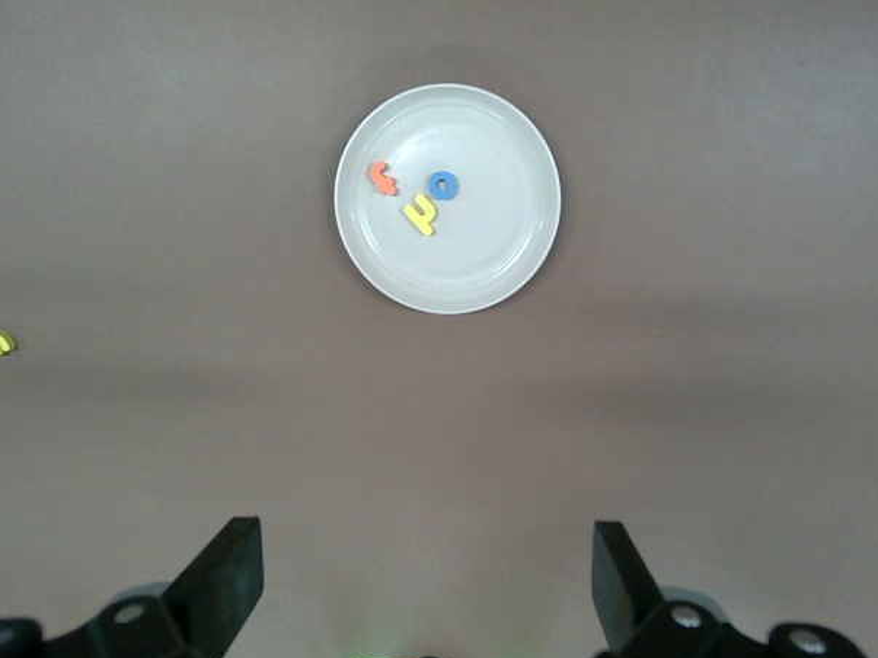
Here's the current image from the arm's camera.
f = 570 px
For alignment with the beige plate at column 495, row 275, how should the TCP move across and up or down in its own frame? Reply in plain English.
To line the gripper up with the beige plate at column 495, row 275 in its own frame, it should move 38 millimeters right and 66 millimeters up.
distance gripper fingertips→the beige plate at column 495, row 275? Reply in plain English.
The separation between the fingertips and the beige plate at column 495, row 275 measures 378 millimeters.
